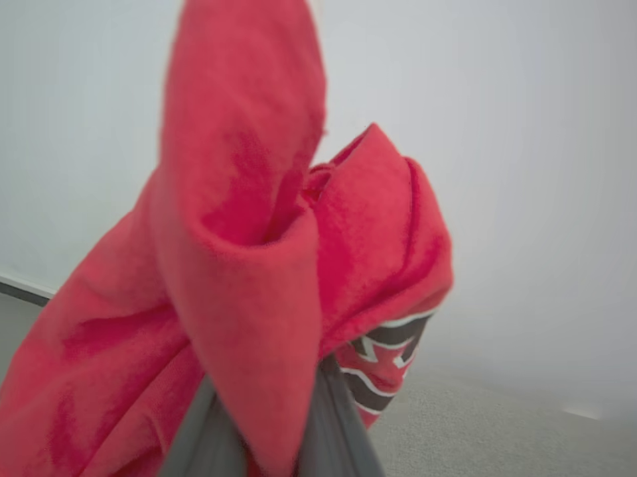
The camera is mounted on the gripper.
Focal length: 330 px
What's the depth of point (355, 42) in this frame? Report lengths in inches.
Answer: It's roughly 18.1in from the lens.
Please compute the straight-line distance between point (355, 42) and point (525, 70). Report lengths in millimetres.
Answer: Close to 219mm.
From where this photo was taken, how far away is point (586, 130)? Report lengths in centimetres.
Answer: 46.1cm.
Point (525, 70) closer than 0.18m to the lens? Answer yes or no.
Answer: no
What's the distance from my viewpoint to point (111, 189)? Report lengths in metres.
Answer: Point (111, 189) sits about 0.593m away.
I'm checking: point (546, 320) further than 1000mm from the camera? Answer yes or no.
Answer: no
